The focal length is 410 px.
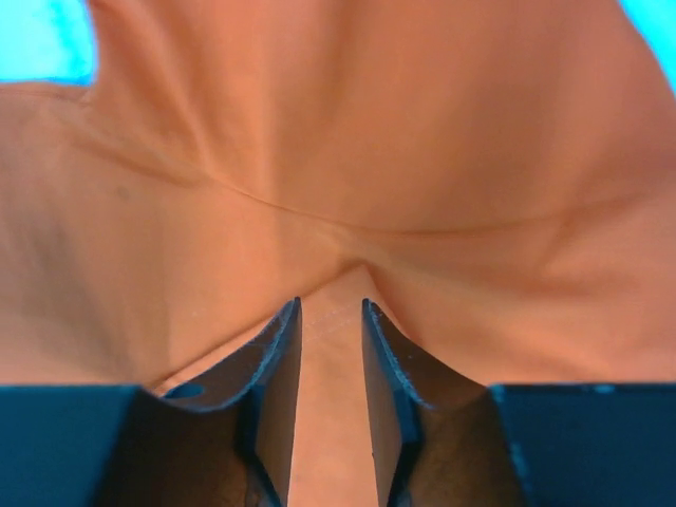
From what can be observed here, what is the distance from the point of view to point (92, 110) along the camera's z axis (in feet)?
0.566

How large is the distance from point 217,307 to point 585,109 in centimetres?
16.6

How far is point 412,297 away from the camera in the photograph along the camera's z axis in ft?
0.557

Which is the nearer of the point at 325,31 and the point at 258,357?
the point at 258,357

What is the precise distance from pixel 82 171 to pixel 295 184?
0.326 ft

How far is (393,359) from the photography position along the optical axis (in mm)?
92

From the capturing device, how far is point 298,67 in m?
0.150

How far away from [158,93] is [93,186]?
0.055 m

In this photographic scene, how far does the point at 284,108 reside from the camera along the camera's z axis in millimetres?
155

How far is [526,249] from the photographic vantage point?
0.154 metres

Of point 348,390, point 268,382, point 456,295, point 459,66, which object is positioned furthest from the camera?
point 348,390

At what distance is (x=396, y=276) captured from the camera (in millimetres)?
168

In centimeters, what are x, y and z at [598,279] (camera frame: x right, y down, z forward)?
(9.7, 0.9, 15.2)

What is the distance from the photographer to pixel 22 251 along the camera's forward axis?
0.675ft

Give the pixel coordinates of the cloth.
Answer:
(338,136)

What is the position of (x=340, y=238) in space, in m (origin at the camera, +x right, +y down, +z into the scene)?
(0.002, -0.007, 0.168)

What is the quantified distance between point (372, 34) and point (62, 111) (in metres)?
0.135

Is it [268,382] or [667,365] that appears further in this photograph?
[667,365]
